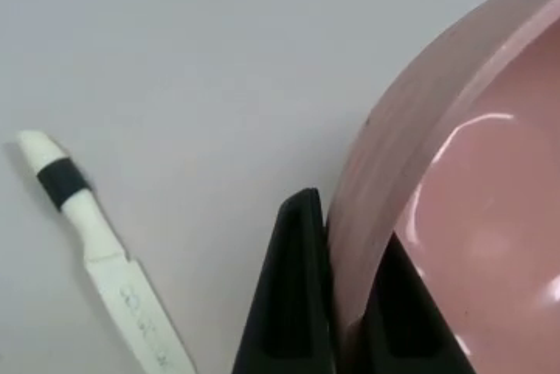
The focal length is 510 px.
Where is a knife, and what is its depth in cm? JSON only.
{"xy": [132, 303], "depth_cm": 28.9}
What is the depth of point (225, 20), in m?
0.406
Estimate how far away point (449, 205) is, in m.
0.143
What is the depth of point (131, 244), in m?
0.313
